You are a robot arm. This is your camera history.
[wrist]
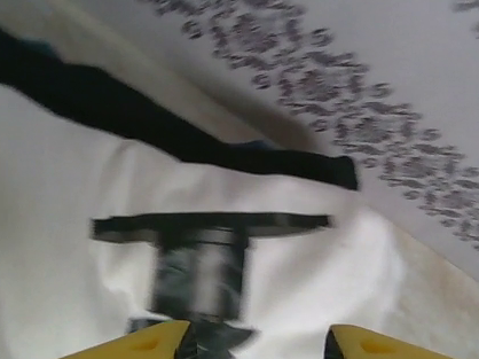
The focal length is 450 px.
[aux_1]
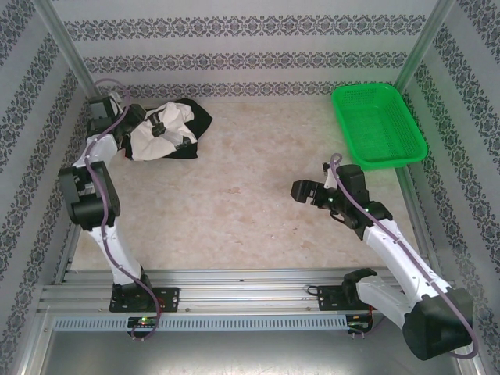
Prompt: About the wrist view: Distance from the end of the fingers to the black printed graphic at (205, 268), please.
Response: 88 mm.

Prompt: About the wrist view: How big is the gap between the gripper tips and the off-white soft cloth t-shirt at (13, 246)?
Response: 94 mm.

